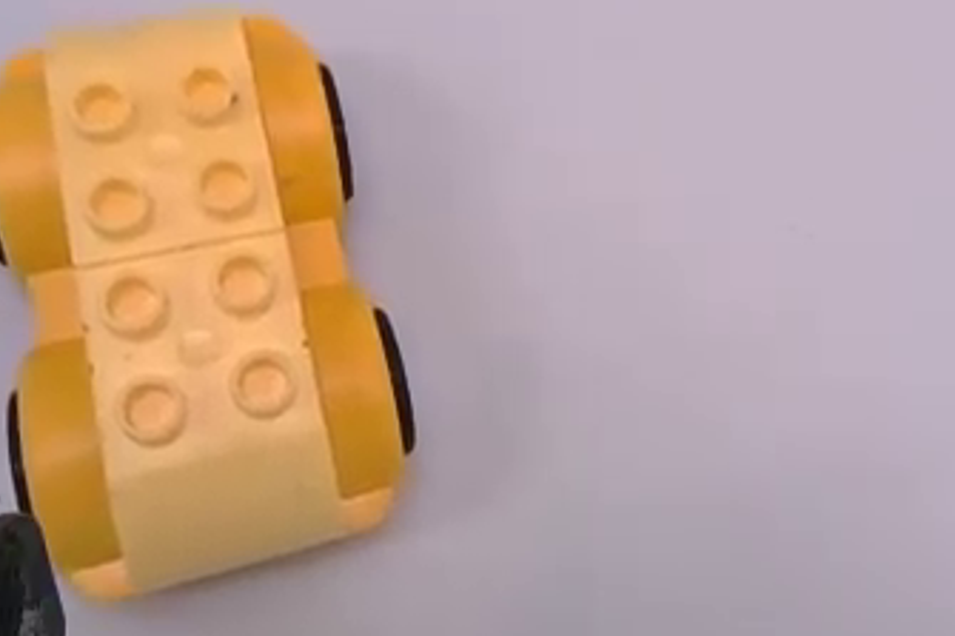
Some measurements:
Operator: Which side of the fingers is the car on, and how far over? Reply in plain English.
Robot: Seen from the wrist camera, the car is offset from the fingertips by 6.1 cm to the left.
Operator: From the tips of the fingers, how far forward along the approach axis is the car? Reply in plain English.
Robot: Ignoring sideways offset, the car is ahead of the fingertips along the approach axis by 7.2 cm.
